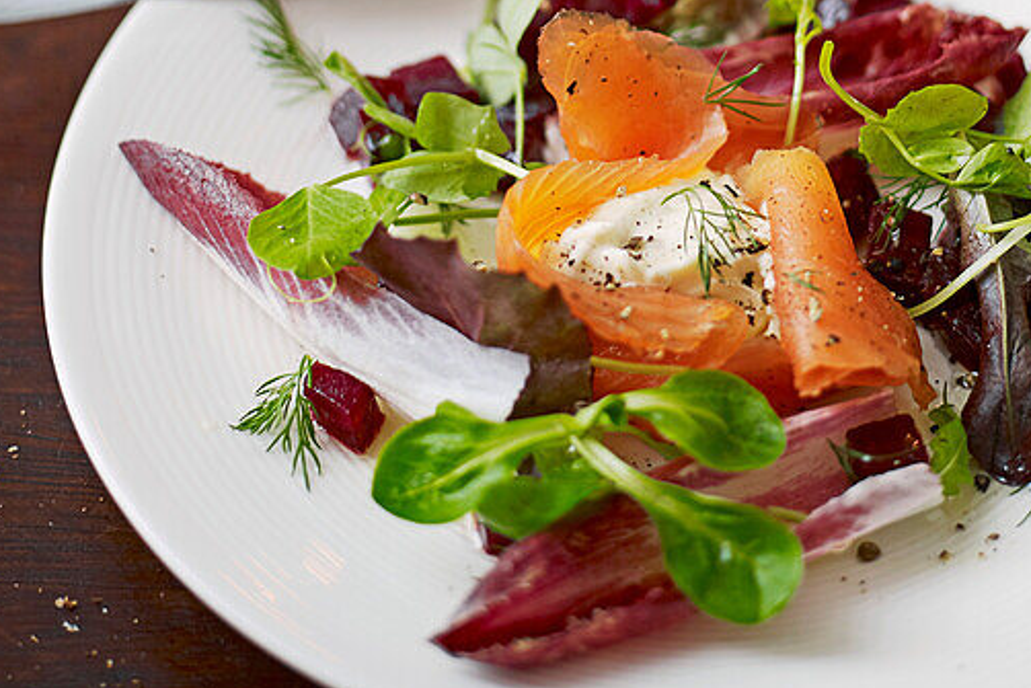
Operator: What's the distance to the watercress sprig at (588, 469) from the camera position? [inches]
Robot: About 20 inches.
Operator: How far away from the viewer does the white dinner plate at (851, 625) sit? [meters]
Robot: About 0.52 meters.
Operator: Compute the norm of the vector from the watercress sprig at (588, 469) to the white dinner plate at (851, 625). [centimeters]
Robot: It comes to 5 centimeters.
